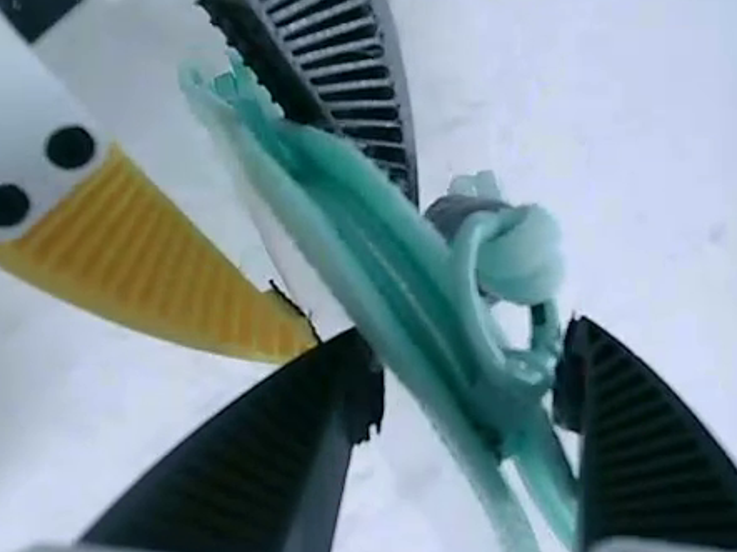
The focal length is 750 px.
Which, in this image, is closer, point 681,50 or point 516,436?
point 516,436

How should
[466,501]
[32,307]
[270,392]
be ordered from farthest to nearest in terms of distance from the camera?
1. [466,501]
2. [32,307]
3. [270,392]

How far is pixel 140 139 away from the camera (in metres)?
0.295

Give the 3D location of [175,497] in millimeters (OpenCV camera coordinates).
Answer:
(-23, 27, 96)

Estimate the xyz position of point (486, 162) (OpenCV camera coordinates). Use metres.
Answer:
(0.060, -0.059, 0.382)

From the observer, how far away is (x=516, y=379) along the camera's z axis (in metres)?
0.127

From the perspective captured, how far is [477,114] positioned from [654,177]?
0.136m

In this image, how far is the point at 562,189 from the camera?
407mm

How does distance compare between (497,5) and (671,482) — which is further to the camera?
(497,5)

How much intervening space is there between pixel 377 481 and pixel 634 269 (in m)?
0.199

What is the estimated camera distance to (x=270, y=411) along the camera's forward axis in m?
0.114

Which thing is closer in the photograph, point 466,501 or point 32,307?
point 32,307

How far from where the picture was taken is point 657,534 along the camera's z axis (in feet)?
0.270

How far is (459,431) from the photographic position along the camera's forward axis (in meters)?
0.130

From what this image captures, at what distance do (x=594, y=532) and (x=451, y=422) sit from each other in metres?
0.047

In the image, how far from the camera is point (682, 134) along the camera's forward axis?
45.6cm

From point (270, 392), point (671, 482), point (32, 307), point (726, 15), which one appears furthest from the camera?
point (726, 15)

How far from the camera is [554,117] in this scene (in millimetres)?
405

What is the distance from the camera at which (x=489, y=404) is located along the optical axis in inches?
5.05

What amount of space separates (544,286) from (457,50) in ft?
0.889

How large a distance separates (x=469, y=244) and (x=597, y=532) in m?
0.056

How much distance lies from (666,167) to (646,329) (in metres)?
0.101

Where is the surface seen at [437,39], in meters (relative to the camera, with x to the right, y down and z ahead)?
(0.034, -0.118, 0.368)
